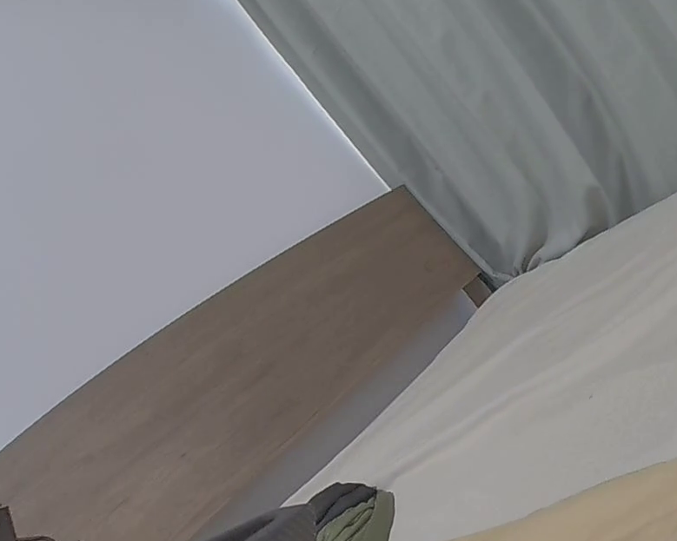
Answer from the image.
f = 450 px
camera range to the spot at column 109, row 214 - 1244 mm.
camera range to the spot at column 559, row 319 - 665 mm.
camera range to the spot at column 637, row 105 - 811 mm.
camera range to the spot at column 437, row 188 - 1395 mm.
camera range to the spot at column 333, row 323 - 1213 mm.
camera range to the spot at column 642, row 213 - 872 mm.
